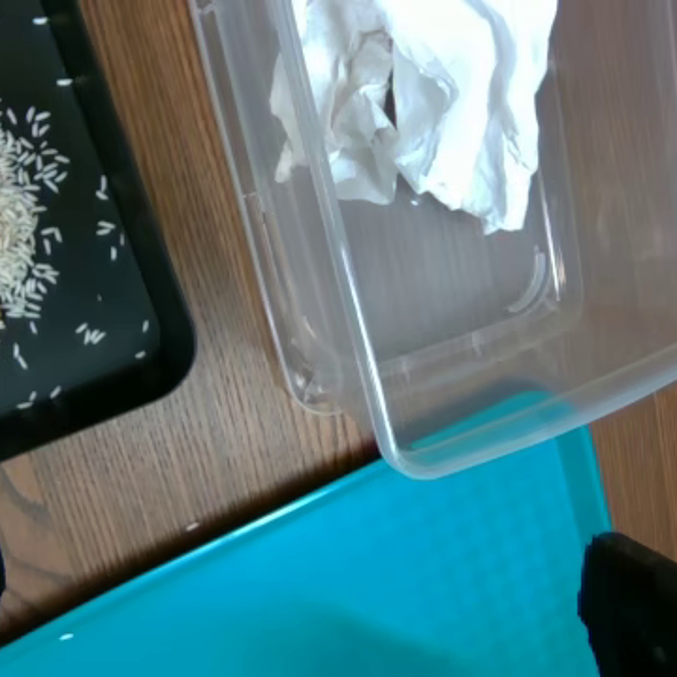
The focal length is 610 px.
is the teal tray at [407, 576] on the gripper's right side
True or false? True
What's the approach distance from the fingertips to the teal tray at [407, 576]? The gripper's remaining advance to be level with the teal tray at [407, 576] is 0.188 m.
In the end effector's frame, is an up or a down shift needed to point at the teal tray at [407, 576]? In the tool frame, pointing straight at the teal tray at [407, 576] requires the gripper to move down.
